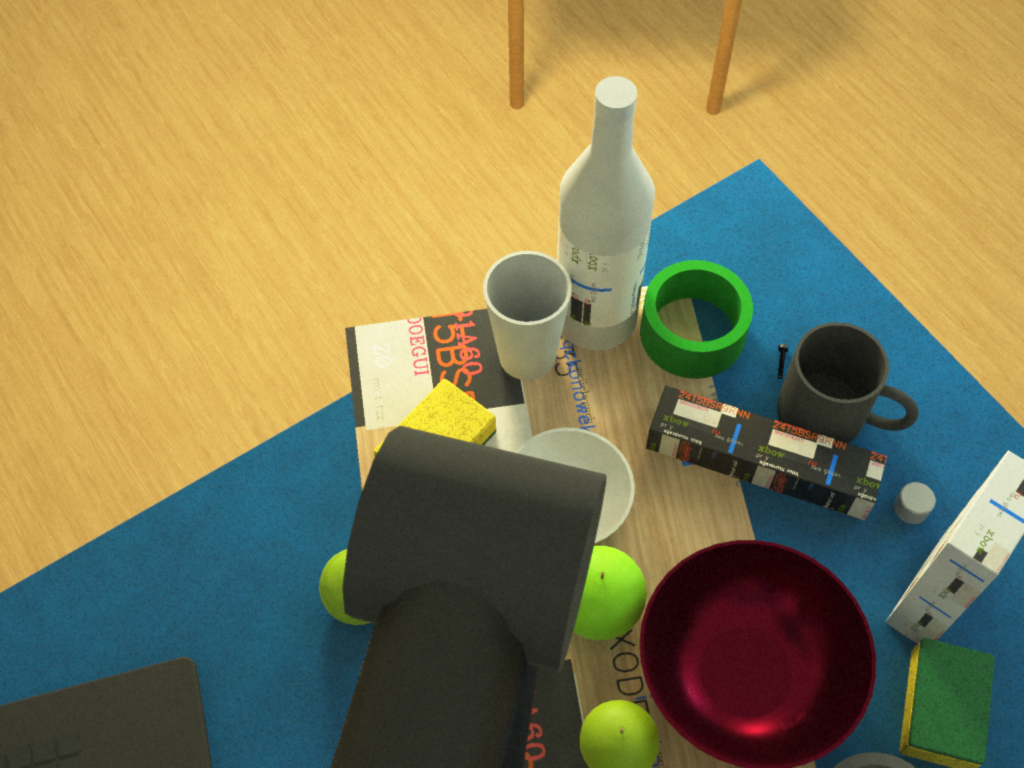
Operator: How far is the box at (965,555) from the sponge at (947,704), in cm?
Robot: Approximately 15.6 centimeters.
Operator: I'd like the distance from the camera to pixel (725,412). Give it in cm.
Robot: 107.0 centimeters or so.
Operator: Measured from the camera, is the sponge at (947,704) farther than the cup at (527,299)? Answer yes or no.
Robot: No.
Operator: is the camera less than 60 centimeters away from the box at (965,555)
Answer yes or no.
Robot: No.
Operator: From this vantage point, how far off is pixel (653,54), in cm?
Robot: The depth is 249.7 centimeters.
